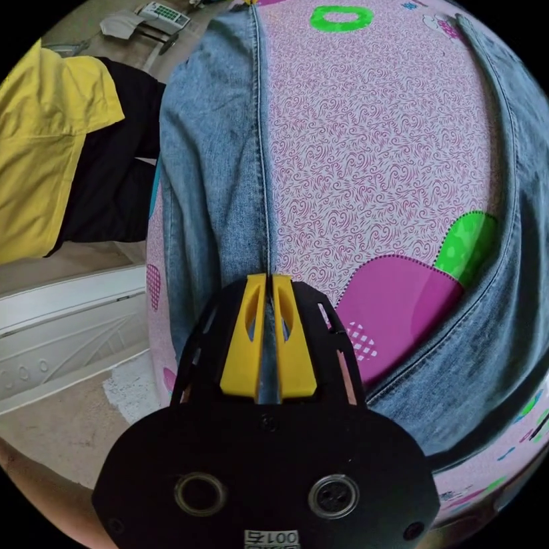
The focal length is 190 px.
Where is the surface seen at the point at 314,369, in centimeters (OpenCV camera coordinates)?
(1.6, 3.6, 6.5)

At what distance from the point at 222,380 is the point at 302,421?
0.032m

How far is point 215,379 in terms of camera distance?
0.060 metres

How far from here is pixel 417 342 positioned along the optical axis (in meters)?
0.139

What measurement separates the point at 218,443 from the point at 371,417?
0.153ft

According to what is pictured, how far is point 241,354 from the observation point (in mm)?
70

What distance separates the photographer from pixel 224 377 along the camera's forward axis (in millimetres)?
61

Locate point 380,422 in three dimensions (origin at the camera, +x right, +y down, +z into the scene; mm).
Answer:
(34, 46, 42)

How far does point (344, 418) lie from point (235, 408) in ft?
0.110

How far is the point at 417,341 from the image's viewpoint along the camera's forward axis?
0.456ft

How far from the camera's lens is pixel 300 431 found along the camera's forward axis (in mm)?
42

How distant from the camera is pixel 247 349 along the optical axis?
0.072 metres

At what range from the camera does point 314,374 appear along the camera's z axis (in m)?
0.064

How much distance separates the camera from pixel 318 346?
2.87 inches

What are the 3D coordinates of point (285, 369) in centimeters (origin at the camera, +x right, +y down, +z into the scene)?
(0.4, 3.6, 6.5)

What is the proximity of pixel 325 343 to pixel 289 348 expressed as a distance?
0.015 metres
